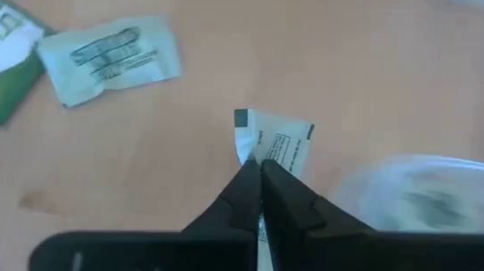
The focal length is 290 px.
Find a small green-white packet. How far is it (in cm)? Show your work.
Location: (116, 55)
Opposite edges: (49, 74), (174, 39)
Apparent size = √((174 − 49)² + (74 − 39)²) = 130 px
Actual size ≈ 6.0 cm
Depth = focal length × actual size / apparent size = 290 × 6.0 / 130 = 13.4 cm
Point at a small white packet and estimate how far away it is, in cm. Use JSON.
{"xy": [273, 136], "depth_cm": 10.8}
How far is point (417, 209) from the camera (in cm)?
15.7
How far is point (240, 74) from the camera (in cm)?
14.9
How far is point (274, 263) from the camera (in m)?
0.09
